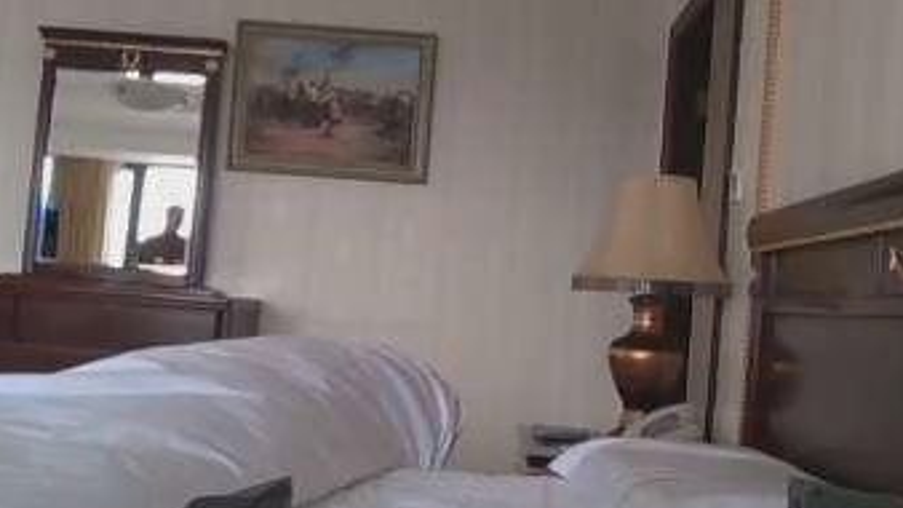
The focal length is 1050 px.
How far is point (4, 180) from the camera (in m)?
4.176
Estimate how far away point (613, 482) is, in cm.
184.0
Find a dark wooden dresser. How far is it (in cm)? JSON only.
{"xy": [14, 319], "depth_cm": 367.0}
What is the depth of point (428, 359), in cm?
416.1
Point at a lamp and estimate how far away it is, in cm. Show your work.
Location: (650, 252)
Endpoints: (620, 190), (682, 384)
Size in pixels = sqrt((682 - 620)^2 + (384 - 190)^2) = 204 px
Real size ≈ 55.6 cm
Distance = focal length * real size / size in pixels = 1050 * 55.6 / 204 = 286.2 cm
